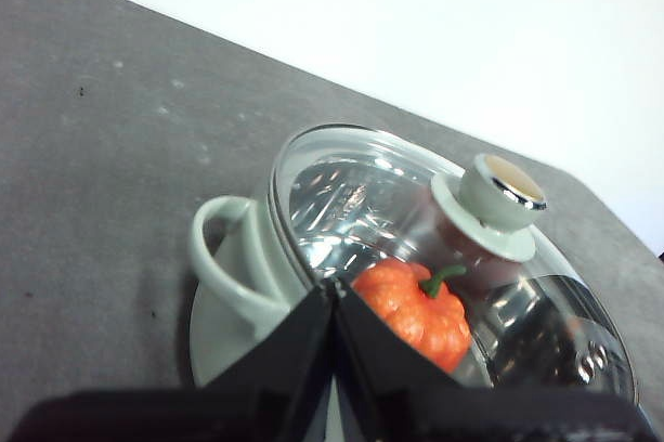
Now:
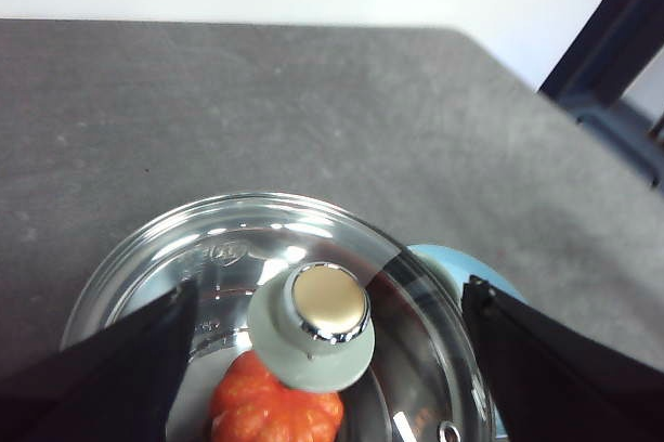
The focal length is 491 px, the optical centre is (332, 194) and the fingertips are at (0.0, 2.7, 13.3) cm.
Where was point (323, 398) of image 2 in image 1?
[456, 315]
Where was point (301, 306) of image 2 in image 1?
[491, 171]
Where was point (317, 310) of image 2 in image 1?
[504, 179]
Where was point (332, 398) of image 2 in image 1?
[462, 321]
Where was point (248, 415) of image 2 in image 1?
[392, 291]
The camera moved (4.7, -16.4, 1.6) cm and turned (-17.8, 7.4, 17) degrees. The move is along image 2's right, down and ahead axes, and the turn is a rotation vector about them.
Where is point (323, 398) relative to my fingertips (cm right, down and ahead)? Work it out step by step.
Same point in image 1: (456, 315)
Lens distortion: small
Without the rotation = (456, 315) rotated by (17.8, -7.4, -17) degrees = (396, 131)
Disparity in y = 131 - 398 = -267 px
Pixels from centre = 131 - 194 = -63 px
Depth = (focal length * move down - pixels from centre * move ahead) / disparity = (491 * (-16.4) - (-63) * 1.6) / (-267) = (-8052.4 - (-100.8)) / (-267) = -7951.6 / (-267) = 29.8 cm
Right of the camera = (x - centre x) * depth / focal length = (323 - 332) * 29.8 / 491 = -0.5 cm
Down from the camera = (y - centre y) * depth / focal length = (398 - 194) * 29.8 / 491 = 12.4 cm
From the fingertips = (right, down, depth) - fingertips = (-0.5, 12.4, 29.8) - (0.0, 2.7, 13.3) = (-0.5, 9.7, 16.5) cm
Between the fingers? no
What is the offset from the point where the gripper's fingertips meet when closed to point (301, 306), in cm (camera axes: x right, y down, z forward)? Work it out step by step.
Same point in image 1: (491, 171)
Lens distortion: small
Without the rotation = (491, 171) rotated by (17.8, -7.4, -17) degrees = (396, -24)
Disparity in y = -24 - 306 = -330 px
Pixels from centre = -24 - 194 = -218 px
Depth = (focal length * move down - pixels from centre * move ahead) / disparity = (491 * (-16.4) - (-218) * 1.6) / (-330) = (-8052.4 - (-348.8)) / (-330) = -7703.6 / (-330) = 23.3 cm
Right of the camera = (x - centre x) * depth / focal length = (301 - 332) * 23.3 / 491 = -1.5 cm
Down from the camera = (y - centre y) * depth / focal length = (306 - 194) * 23.3 / 491 = 5.3 cm
From the fingertips = (right, down, depth) - fingertips = (-1.5, 5.3, 23.3) - (0.0, 2.7, 13.3) = (-1.5, 2.6, 10.0) cm
Between the fingers? no
